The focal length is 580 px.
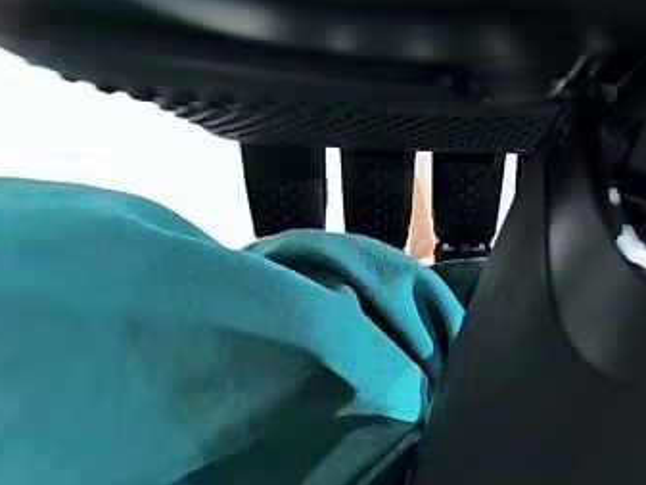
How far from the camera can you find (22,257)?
0.090 m

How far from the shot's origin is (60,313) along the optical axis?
0.287 ft

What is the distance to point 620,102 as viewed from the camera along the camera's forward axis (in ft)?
0.177

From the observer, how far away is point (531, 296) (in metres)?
0.061

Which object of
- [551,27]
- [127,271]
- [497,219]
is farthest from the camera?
[497,219]

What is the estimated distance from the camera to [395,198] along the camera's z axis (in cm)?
14.6

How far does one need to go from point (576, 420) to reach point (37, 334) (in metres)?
0.071

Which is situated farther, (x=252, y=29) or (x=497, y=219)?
(x=497, y=219)

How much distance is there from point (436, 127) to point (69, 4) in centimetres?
3.9

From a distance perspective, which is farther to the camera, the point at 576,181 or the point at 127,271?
the point at 127,271

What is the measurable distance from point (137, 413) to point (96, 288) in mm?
18

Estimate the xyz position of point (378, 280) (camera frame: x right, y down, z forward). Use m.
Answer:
(0.009, 0.006, 0.093)

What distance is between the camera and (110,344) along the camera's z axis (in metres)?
0.085

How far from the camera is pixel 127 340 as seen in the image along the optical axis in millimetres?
85

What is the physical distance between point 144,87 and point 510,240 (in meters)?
0.045

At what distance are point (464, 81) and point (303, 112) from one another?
2.3cm

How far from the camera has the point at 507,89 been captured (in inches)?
2.27

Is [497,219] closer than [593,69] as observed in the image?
No

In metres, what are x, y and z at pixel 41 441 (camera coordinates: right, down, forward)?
(-0.036, 0.026, 0.086)

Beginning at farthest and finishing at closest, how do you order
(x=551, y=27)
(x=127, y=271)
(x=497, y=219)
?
(x=497, y=219) → (x=127, y=271) → (x=551, y=27)

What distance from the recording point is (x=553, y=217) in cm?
5.8

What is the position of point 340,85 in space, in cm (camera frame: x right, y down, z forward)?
(0.2, -1.7, 6.3)
